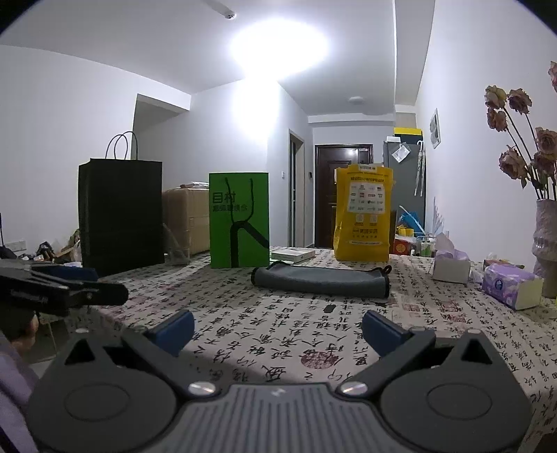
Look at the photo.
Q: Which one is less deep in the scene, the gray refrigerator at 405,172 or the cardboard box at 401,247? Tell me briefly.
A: Looks like the cardboard box.
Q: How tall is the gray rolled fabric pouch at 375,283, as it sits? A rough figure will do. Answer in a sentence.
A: It's 3 cm tall.
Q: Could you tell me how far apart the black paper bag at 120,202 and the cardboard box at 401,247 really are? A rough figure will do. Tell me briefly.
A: Somewhere around 214 cm.
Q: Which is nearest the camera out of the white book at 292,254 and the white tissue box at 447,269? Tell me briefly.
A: The white tissue box, it seems.
